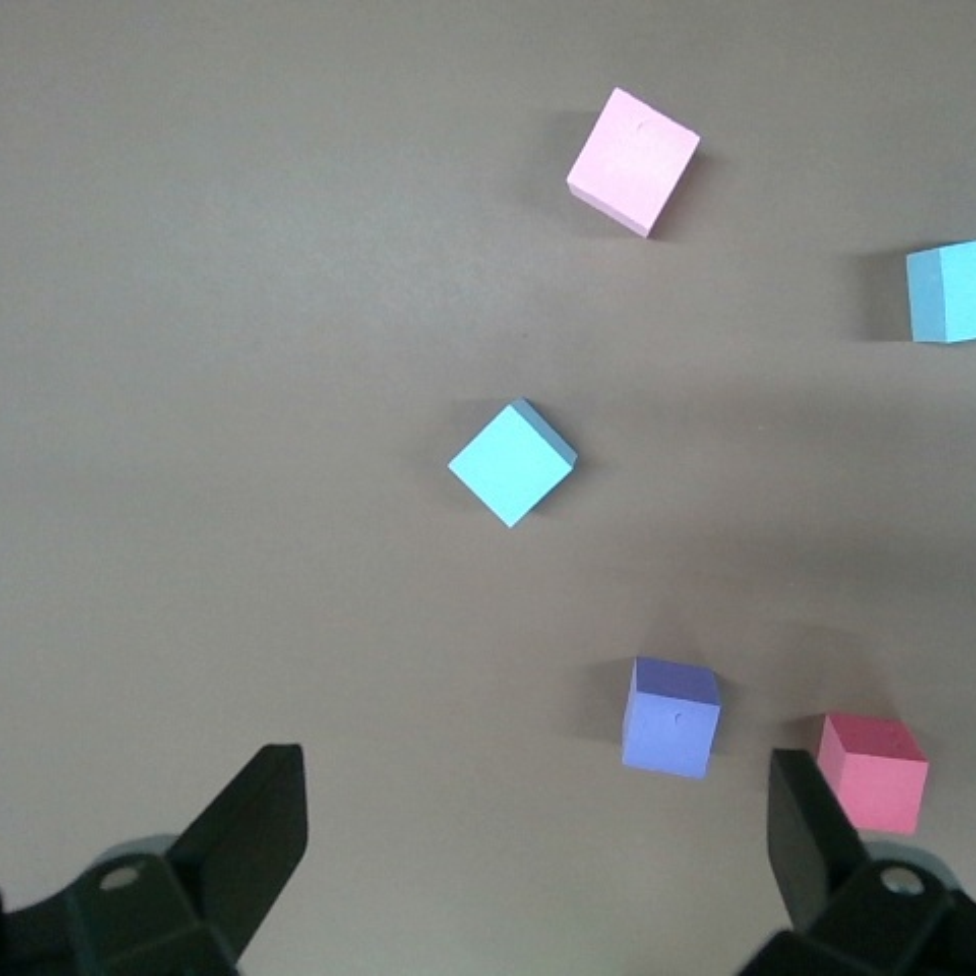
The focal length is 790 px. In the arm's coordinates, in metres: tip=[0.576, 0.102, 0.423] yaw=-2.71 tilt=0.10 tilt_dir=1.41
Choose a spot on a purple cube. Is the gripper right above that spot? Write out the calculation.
Purple cube: pixel (672, 712)
Going straight down, the gripper lands at: (603, 483)
Error right in the picture ~ 0.048 m
Error up in the picture ~ -0.158 m
Picture right, in the arm's axes = (cos(yaw), sin(yaw)) = (cos(-2.71), sin(-2.71)) = (-0.908, -0.418)
Picture up, in the arm's axes = (-sin(yaw), cos(yaw)) = (0.418, -0.908)
Move = error right * picture right + error up * picture up = 0.048 * (-0.908, -0.418) + (-0.158) * (0.418, -0.908) = (-0.110, 0.123) m
Target = tip + move = (0.576, 0.102) + (-0.110, 0.123) = (0.466, 0.225) m
Length of the move = sqrt((-0.110)**2 + 0.123**2) = 0.165 m
Lined up (within 0.02 m)? 0.165 >= 0.02, so no
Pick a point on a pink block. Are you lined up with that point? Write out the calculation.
Pink block: pixel (635, 153)
Going straight down, the gripper lands at: (603, 483)
Error right in the picture ~ 0.024 m
Error up in the picture ~ 0.216 m
Picture right, in the arm's axes = (cos(yaw), sin(yaw)) = (cos(-2.71), sin(-2.71)) = (-0.908, -0.418)
Picture up, in the arm's axes = (-sin(yaw), cos(yaw)) = (0.418, -0.908)
Move = error right * picture right + error up * picture up = 0.024 * (-0.908, -0.418) + 0.216 * (0.418, -0.908) = (0.068, -0.206) m
Target = tip + move = (0.576, 0.102) + (0.068, -0.206) = (0.644, -0.104) m
Length of the move = sqrt(0.068**2 + (-0.206)**2) = 0.217 m
Lined up (within 0.02 m)? 0.217 >= 0.02, so no
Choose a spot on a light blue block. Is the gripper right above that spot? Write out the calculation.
Light blue block: pixel (519, 458)
Going straight down, the gripper lands at: (603, 483)
Error right in the picture ~ -0.054 m
Error up in the picture ~ 0.027 m
Picture right, in the arm's axes = (cos(yaw), sin(yaw)) = (cos(-2.71), sin(-2.71)) = (-0.908, -0.418)
Picture up, in the arm's axes = (-sin(yaw), cos(yaw)) = (0.418, -0.908)
Move = error right * picture right + error up * picture up = -0.054 * (-0.908, -0.418) + 0.027 * (0.418, -0.908) = (0.060, -0.002) m
Target = tip + move = (0.576, 0.102) + (0.060, -0.002) = (0.636, 0.100) m
Length of the move = sqrt(0.060**2 + (-0.002)**2) = 0.060 m
Lined up (within 0.02 m)? 0.060 >= 0.02, so no
